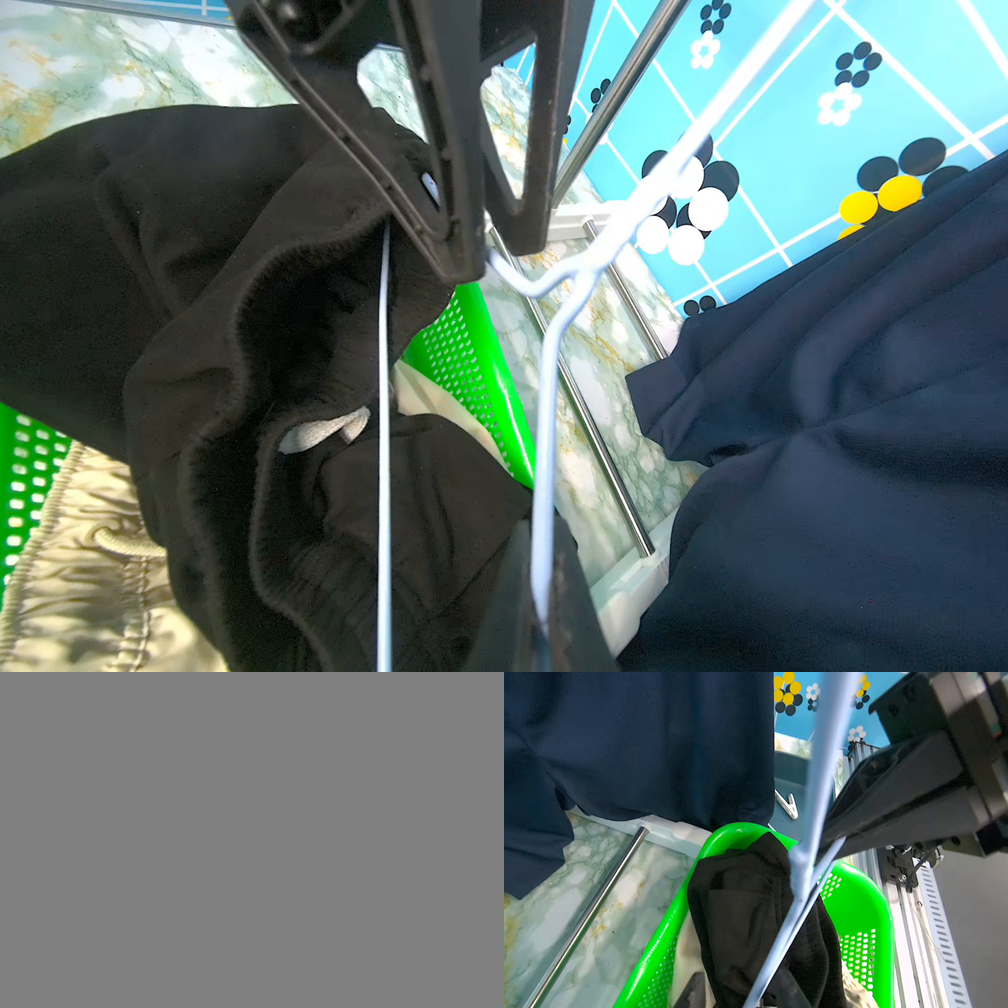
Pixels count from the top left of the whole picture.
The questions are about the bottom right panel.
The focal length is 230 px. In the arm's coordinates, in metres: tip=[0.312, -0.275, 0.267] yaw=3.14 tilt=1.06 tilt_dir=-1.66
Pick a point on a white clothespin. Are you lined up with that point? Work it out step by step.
White clothespin: at (787, 805)
Where the gripper would land if it went straight down: (715, 1001)
Offset right in the picture ≈ 0.142 m
Offset up in the picture ≈ 0.337 m
Picture right, in the arm's axes = (cos(yaw), sin(yaw)) = (cos(3.14), sin(3.14)) = (-1.000, 0.002)
Picture up, in the arm's axes = (-sin(yaw), cos(yaw)) = (-0.002, -1.000)
Move = offset right × picture right + offset up × picture up = 0.142 × (-1.000, 0.002) + 0.337 × (-0.002, -1.000) = (-0.143, -0.337) m
New position = tip + move = (0.312, -0.275) + (-0.143, -0.337) = (0.169, -0.612) m
Distance to move = √((-0.143)² + (-0.337)²) = 0.366 m
Lined up (within 0.02 m)? 0.366 ≥ 0.02, so no
